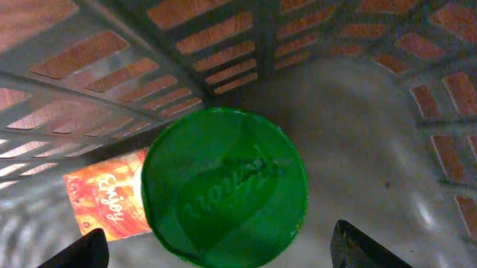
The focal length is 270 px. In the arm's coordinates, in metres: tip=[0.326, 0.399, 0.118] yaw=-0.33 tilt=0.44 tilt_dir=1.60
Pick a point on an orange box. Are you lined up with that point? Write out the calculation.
Orange box: at (105, 184)
Where the gripper would land: (214, 232)
Error right in the image ≈ -0.078 m
Error up in the image ≈ 0.006 m
Image right, in the arm's axes = (cos(yaw), sin(yaw)) = (cos(-0.33), sin(-0.33)) = (0.946, -0.324)
Image up, in the arm's axes = (-sin(yaw), cos(yaw)) = (0.324, 0.946)
Move = error right · image right + error up · image up = -0.078 · (0.946, -0.324) + 0.006 · (0.324, 0.946) = (-0.072, 0.031) m
Target = tip + move = (0.326, 0.399) + (-0.072, 0.031) = (0.254, 0.430) m
Length of the move = √((-0.072)² + 0.031²) = 0.078 m
Lined up (within 0.02 m)? 0.078 ≥ 0.02, so no
